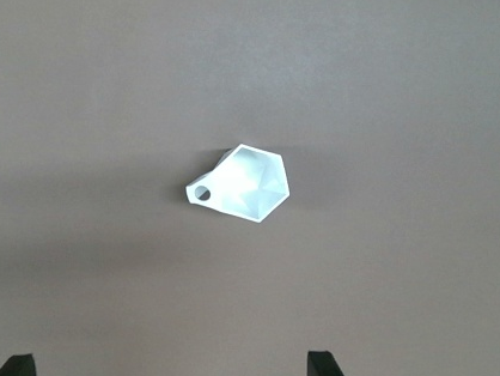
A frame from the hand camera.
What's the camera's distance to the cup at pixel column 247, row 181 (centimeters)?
56.7 centimeters

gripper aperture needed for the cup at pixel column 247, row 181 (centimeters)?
9.8 centimeters

